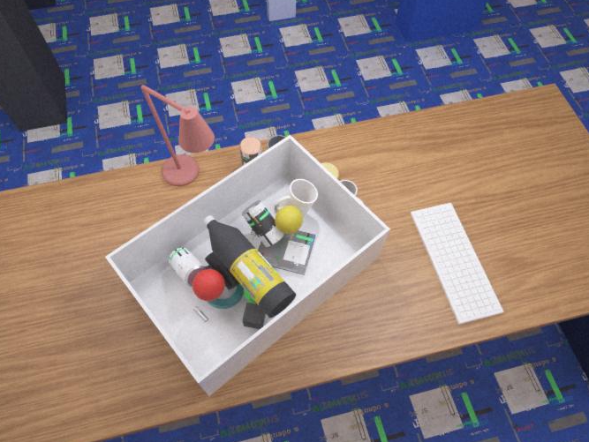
### What's the range from the camera to the can near <185, 265>?
4.1 feet.

### Tell me the distance between the can near <185, 265> and the block near <253, 316>.
0.7 feet.

### Taking depth into account, what's the distance between the keyboard near <456, 264> and the bottle near <249, 267>?
2.0 feet.

### What depth does the camera see the spot at <276, 250> at?
4.5 feet.

### Where along the depth axis is the block near <253, 316>, counting from the camera?
4.0 feet.

### What distance separates the bottle near <249, 267> from the camera?
3.8 feet.

